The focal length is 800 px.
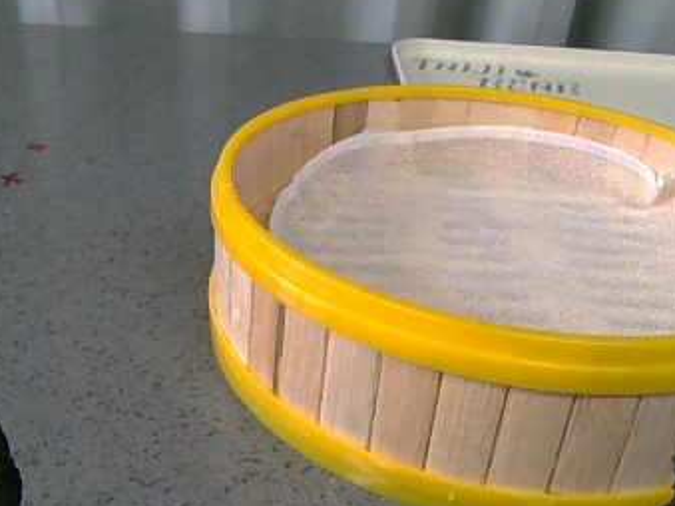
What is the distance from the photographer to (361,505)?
0.776 ft

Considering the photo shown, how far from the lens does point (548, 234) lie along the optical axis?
347mm

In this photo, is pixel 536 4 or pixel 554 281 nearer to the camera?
pixel 554 281

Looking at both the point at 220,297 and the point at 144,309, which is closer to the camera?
the point at 220,297

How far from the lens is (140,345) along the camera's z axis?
29.7cm

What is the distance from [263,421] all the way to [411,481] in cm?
5.6

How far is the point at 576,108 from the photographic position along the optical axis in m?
0.385

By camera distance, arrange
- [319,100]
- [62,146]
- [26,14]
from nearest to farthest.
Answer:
[319,100] → [62,146] → [26,14]

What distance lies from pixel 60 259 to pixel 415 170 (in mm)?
169

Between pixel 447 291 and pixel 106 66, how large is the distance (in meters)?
0.430

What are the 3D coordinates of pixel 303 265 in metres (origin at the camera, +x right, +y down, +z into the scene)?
(-0.010, 0.004, 0.230)

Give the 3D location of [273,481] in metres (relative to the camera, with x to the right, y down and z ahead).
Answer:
(-0.020, 0.071, 0.241)

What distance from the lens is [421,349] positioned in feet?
0.696

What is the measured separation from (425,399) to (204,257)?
0.558 feet

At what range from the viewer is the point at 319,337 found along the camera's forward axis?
0.230m

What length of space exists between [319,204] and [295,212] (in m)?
0.016

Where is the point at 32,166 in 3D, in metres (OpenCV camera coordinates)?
(-0.172, -0.049, 0.439)

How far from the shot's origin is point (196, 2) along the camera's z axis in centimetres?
72.7

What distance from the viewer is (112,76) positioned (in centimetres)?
60.7

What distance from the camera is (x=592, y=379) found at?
0.684 ft

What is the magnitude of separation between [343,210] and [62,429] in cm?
15.2

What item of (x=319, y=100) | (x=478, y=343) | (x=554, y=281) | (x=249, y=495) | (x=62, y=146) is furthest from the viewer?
(x=62, y=146)

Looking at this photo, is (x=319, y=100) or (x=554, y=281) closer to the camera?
(x=554, y=281)
